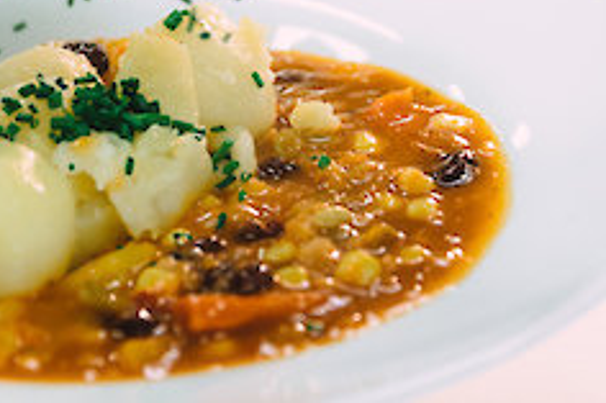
Along its longest axis, the carrot piece at pixel (242,309) measures 3.4 centimetres.
From the viewpoint of this photo, the carrot piece at pixel (242,309) is 50.5 centimetres away.
